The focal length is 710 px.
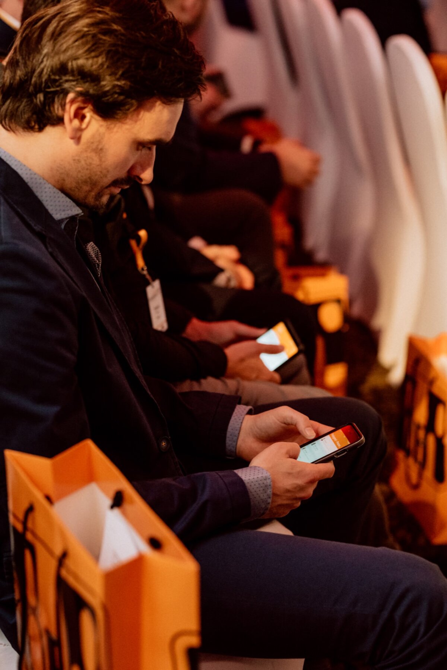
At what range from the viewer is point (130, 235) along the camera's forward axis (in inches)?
64.1

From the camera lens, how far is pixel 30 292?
909 millimetres

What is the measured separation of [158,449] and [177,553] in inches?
17.4

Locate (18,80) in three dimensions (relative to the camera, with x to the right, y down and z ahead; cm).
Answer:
(-31, -38, 106)

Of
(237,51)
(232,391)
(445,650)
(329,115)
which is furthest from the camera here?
(237,51)

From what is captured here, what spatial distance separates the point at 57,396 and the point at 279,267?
5.99ft

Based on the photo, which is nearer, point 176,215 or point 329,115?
point 176,215

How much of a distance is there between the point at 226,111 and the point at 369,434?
11.4 ft

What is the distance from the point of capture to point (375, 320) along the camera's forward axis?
105 inches

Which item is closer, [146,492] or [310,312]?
[146,492]

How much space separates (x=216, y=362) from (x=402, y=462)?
60cm

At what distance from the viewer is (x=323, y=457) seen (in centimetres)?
117

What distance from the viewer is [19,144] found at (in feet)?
3.42

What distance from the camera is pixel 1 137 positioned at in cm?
106

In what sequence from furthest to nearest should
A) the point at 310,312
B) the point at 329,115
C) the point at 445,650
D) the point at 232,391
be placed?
1. the point at 329,115
2. the point at 310,312
3. the point at 232,391
4. the point at 445,650

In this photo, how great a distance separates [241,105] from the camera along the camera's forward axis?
4516 millimetres

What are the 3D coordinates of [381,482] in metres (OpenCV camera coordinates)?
(0.45, 0.42, 2.00)

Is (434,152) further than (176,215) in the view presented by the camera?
No

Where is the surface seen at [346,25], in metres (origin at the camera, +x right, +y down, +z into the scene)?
(0.40, -1.00, 2.29)

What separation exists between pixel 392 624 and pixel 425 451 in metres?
0.82

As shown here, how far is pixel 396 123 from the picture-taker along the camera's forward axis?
2.32 m

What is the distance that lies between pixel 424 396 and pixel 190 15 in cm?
158

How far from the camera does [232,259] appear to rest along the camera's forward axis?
2.33m
